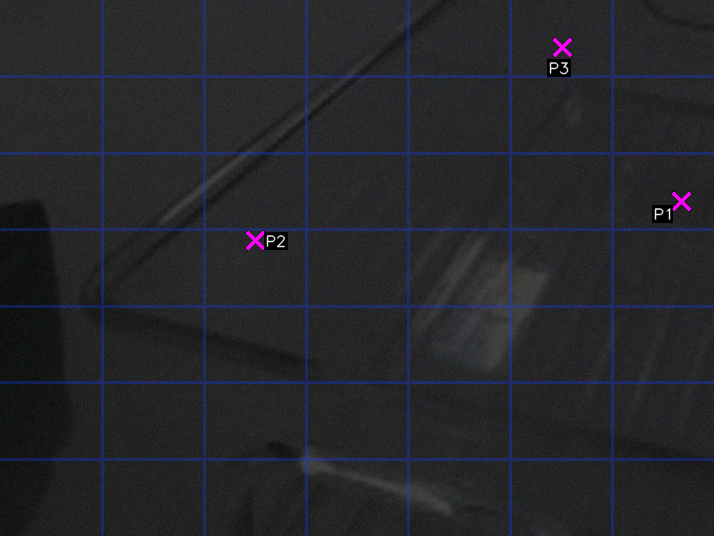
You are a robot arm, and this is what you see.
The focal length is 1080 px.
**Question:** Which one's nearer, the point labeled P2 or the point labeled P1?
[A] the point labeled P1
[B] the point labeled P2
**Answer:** B

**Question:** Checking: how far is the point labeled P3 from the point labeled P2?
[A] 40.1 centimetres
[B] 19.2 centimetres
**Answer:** B

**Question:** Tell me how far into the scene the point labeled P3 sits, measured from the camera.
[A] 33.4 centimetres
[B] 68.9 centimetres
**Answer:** A

